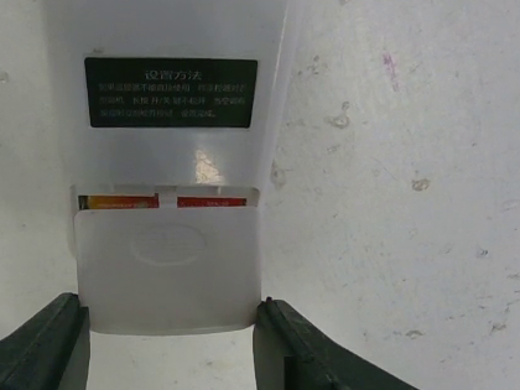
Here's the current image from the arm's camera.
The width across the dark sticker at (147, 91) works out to 15 mm.
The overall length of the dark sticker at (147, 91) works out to 36 mm.
